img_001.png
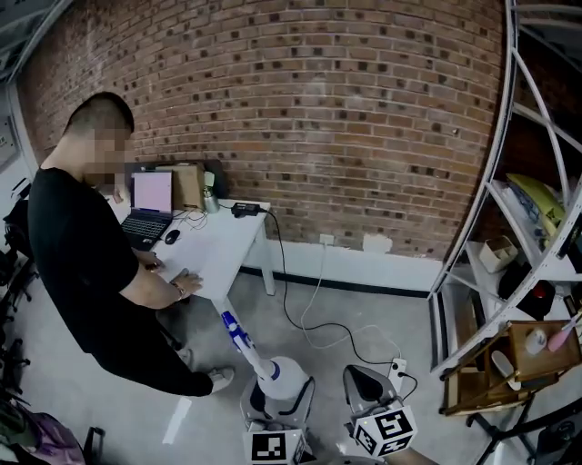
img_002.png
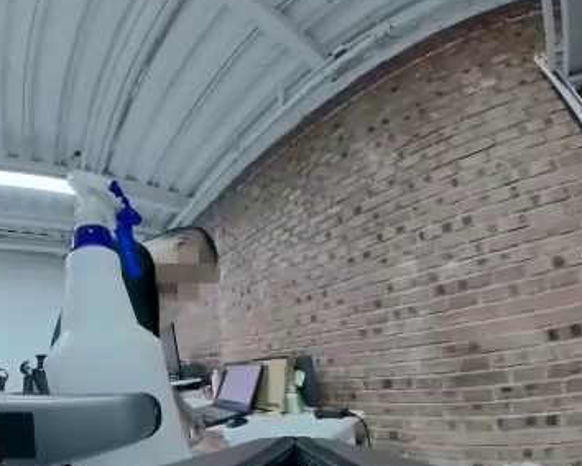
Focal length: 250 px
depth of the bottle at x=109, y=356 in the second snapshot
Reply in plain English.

Roughly 0.11 m.

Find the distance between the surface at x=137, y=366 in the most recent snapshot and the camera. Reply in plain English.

The camera is 0.12 m from the surface at x=137, y=366 in the most recent snapshot.

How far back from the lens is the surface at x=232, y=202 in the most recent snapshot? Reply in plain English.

Depth: 2.08 m.

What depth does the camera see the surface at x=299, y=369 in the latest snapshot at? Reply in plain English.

I'd say 1.01 m.

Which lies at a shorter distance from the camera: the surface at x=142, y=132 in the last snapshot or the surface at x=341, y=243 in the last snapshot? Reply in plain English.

The surface at x=341, y=243 in the last snapshot is closer.

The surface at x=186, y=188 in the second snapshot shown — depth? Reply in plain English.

About 2.69 m from the camera.

